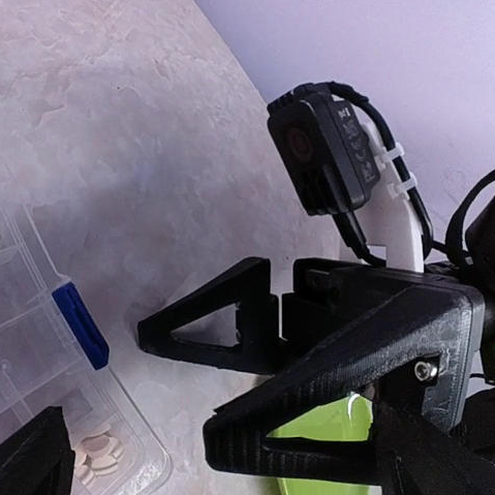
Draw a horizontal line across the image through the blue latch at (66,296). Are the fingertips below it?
Yes.
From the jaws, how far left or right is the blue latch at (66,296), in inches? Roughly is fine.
Just about 3 in left.
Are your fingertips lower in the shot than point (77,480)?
No.
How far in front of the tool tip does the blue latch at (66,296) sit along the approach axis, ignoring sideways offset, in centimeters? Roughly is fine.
6 cm.
